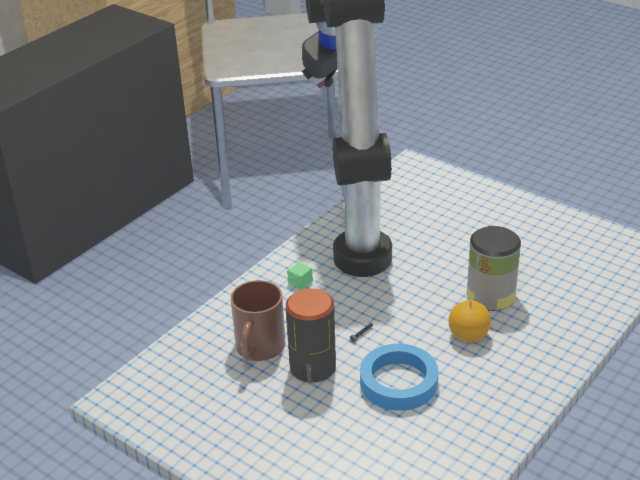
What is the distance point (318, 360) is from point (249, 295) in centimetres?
15.6

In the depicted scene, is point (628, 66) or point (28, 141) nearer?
point (28, 141)

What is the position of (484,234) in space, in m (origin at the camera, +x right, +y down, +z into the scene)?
(0.242, -0.008, 1.523)

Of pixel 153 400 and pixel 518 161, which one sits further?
pixel 518 161

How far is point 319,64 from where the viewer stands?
1.694m

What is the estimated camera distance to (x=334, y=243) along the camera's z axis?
1.647 m

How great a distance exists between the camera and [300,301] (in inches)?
54.87

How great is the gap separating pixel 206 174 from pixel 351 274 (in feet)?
6.148

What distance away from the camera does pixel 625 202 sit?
3.217 meters

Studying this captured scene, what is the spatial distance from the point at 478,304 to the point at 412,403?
189mm

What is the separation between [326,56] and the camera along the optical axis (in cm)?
169.2

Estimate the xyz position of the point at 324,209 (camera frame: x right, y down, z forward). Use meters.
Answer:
(0.014, -0.096, 3.242)

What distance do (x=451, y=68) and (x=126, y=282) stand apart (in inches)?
65.49

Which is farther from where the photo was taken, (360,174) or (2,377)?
(2,377)

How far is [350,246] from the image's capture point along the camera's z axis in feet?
5.324

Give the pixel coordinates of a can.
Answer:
(311, 335)

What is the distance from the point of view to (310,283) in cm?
162.0

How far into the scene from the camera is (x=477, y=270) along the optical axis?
1.517 m
